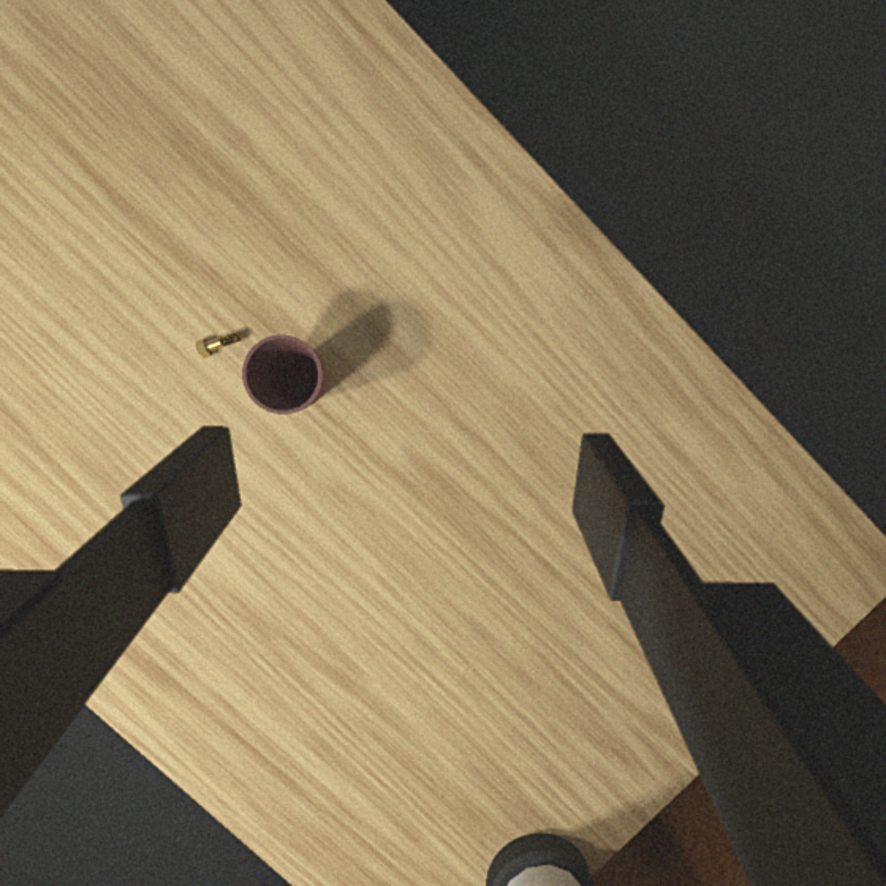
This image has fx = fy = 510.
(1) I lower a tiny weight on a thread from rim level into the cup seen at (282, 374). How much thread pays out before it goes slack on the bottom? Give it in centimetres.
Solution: 7 centimeters.
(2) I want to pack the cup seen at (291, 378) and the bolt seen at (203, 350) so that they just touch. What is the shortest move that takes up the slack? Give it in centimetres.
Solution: 4 centimeters.
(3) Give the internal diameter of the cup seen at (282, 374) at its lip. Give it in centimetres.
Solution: 5 centimeters.
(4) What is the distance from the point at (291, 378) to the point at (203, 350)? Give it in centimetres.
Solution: 7 centimeters.
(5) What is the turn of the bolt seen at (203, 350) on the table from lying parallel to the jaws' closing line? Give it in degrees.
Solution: 20°.
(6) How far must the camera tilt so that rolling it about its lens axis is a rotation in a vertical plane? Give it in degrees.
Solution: 85°.
